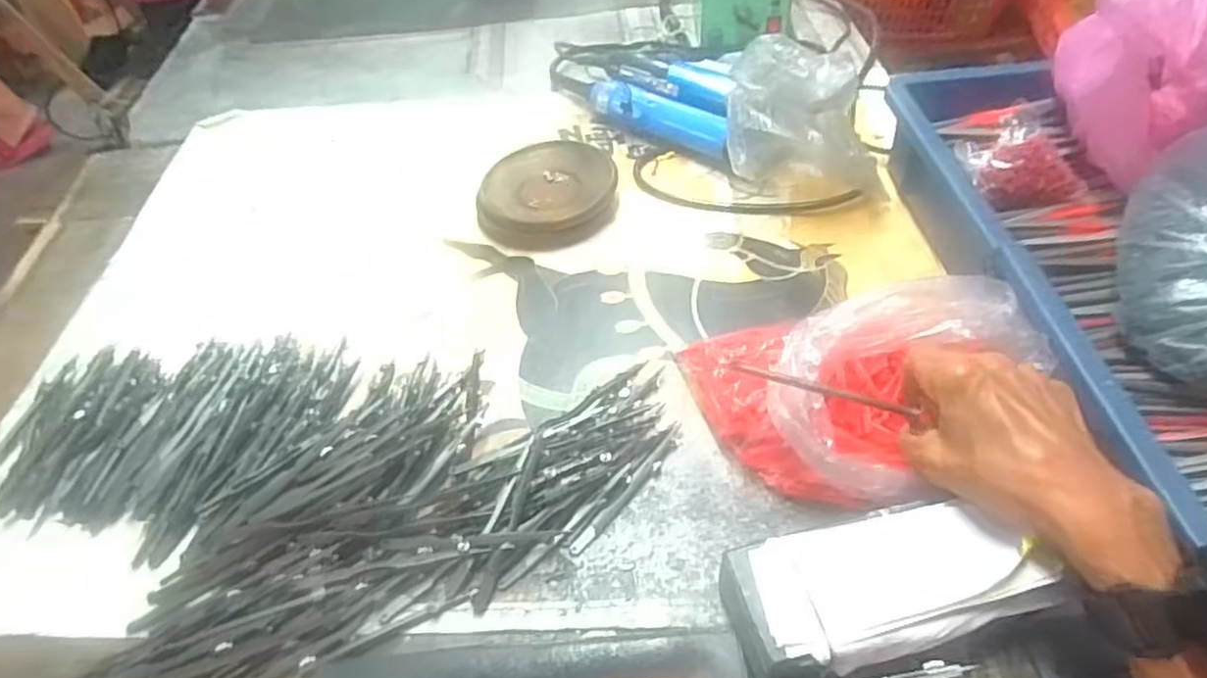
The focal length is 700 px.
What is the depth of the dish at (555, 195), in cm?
60.3
